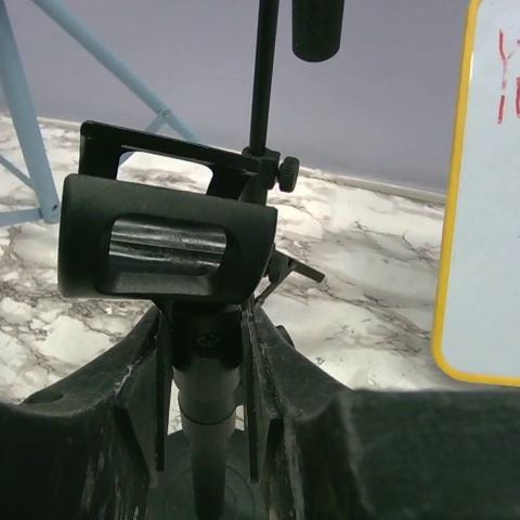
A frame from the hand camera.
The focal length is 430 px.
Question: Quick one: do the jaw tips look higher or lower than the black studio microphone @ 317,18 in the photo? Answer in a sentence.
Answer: In the photo, the jaw tips appear lower than the black studio microphone @ 317,18.

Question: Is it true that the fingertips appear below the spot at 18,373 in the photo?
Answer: No.

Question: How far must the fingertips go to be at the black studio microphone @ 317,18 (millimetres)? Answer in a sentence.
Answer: The fingertips are 264 mm from the black studio microphone @ 317,18.

